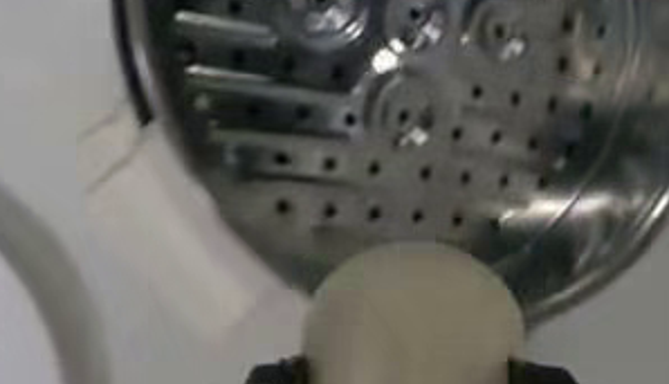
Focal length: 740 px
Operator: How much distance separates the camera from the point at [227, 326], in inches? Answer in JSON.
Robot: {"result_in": 12.1}
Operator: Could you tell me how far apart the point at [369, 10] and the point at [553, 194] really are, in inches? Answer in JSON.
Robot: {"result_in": 5.6}
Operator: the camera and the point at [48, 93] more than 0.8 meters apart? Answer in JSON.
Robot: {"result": false}
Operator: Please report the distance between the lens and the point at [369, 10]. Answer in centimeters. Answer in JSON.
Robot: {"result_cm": 36.9}
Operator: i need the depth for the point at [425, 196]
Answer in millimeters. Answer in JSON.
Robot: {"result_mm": 391}
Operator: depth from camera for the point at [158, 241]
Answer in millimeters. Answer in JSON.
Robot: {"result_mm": 295}
